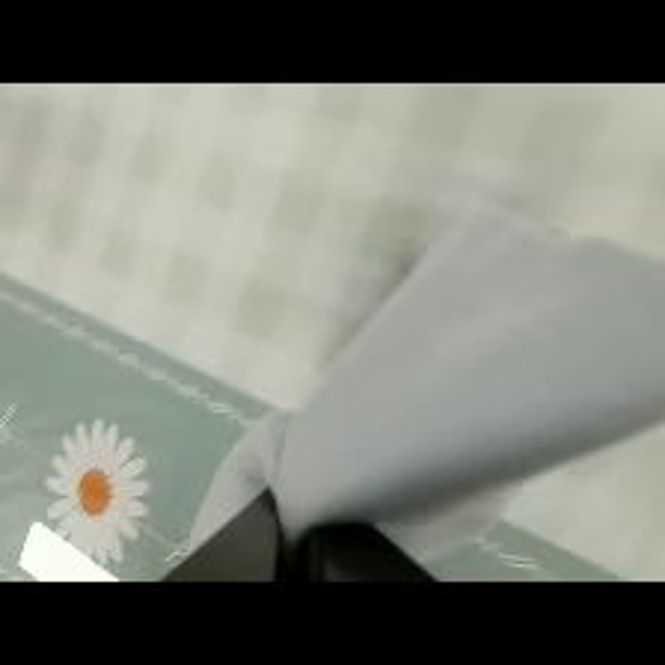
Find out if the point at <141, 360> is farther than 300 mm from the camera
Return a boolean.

true

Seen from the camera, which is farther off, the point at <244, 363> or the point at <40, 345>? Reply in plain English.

Of the point at <244, 363> and the point at <40, 345>, the one sitting further away is the point at <40, 345>.

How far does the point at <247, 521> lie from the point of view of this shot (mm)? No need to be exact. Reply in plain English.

The image puts the point at <247, 521> at a depth of 164 mm.

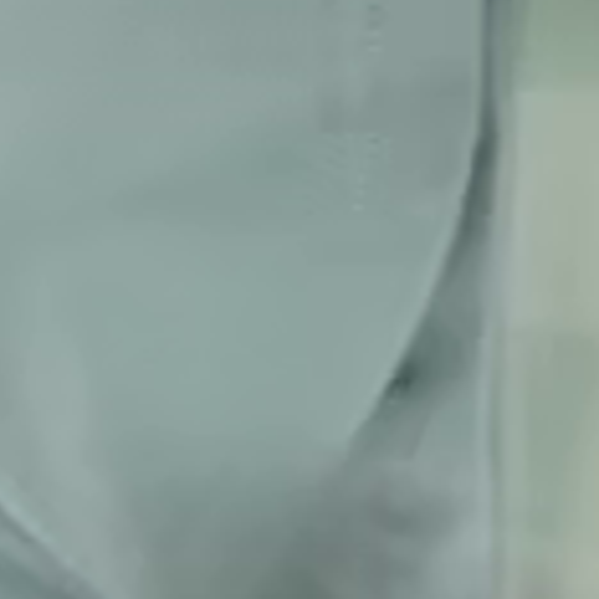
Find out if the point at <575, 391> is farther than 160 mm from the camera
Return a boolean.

true

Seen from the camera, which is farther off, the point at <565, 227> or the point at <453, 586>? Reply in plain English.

Of the point at <565, 227> and the point at <453, 586>, the one sitting further away is the point at <453, 586>.

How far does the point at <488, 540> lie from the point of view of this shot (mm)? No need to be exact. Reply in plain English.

The image puts the point at <488, 540> at a depth of 231 mm.

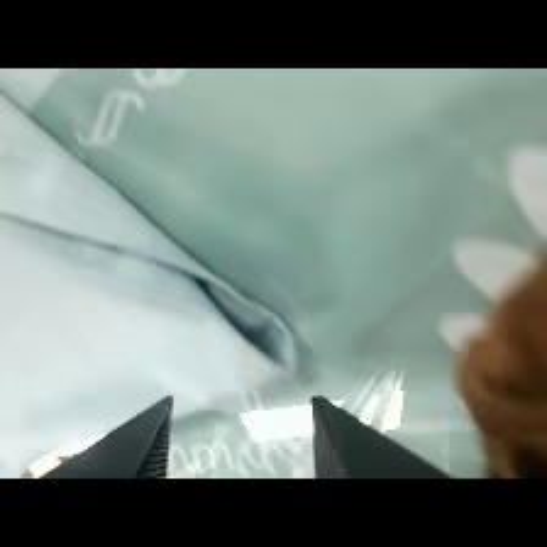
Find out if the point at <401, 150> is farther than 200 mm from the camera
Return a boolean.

false

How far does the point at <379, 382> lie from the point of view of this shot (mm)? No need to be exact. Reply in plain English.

The image puts the point at <379, 382> at a depth of 173 mm.

